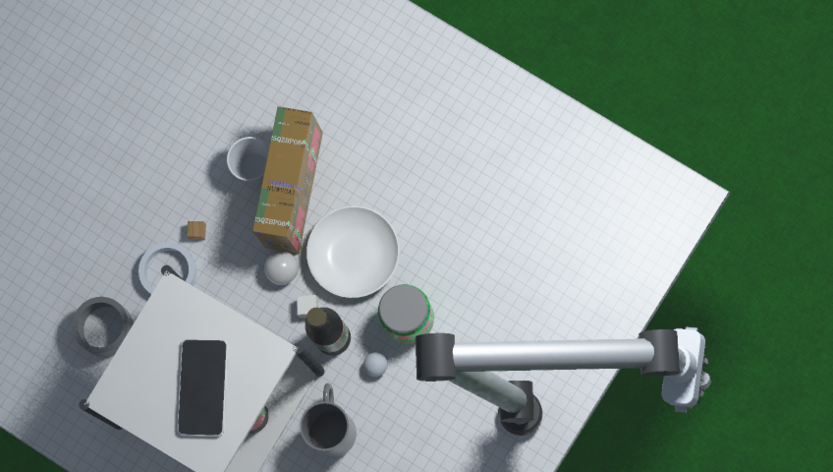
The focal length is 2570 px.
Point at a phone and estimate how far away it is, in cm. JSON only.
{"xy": [202, 387], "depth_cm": 400.8}
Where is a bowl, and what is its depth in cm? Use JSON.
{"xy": [353, 251], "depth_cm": 431.4}
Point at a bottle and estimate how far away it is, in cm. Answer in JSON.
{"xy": [327, 330], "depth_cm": 412.3}
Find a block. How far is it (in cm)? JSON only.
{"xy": [305, 304], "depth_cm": 427.6}
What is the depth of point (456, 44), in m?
4.370
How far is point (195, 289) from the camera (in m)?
4.046
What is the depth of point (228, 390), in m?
4.012
